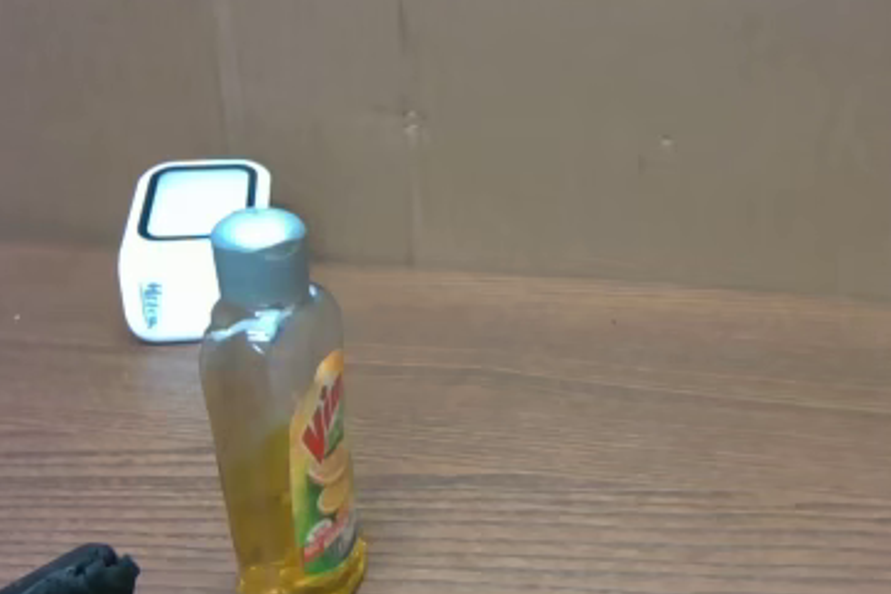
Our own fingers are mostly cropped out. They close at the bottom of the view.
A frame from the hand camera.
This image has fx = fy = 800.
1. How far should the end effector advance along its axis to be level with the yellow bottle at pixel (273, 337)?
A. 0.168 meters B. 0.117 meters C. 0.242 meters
A.
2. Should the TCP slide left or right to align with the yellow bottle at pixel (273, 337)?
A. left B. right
A.
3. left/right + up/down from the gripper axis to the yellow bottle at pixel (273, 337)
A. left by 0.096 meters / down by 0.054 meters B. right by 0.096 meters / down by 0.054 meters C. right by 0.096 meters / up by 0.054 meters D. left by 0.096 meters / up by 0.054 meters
A.
